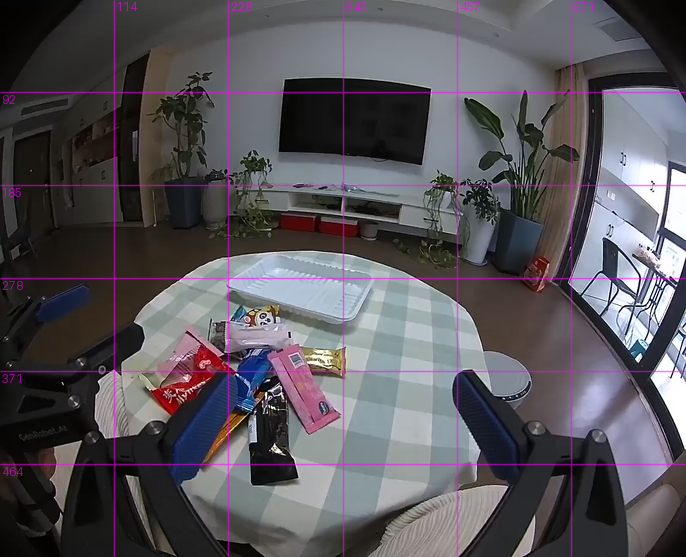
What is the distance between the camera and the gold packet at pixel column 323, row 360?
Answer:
36.6 cm
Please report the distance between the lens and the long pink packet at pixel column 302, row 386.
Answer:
31.2 cm
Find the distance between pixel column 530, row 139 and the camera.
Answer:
153.8 cm
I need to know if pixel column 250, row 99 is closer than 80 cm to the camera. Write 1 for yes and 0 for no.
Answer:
0
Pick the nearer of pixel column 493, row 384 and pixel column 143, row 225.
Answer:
pixel column 493, row 384
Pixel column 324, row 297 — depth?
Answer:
54.2 cm
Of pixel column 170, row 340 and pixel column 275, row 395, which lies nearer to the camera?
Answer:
pixel column 275, row 395
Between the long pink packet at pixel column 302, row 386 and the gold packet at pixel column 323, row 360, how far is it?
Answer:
6.2 cm
